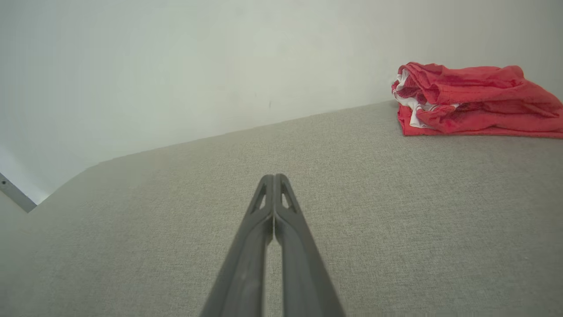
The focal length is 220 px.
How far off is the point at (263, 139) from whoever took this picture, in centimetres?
41.1 centimetres

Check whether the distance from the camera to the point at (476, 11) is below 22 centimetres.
no

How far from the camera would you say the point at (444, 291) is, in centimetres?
15.5 centimetres

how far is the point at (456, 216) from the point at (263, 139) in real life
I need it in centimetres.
31.0 centimetres

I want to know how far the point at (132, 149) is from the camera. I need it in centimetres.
75.2 centimetres

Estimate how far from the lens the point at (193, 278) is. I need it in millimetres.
211 millimetres

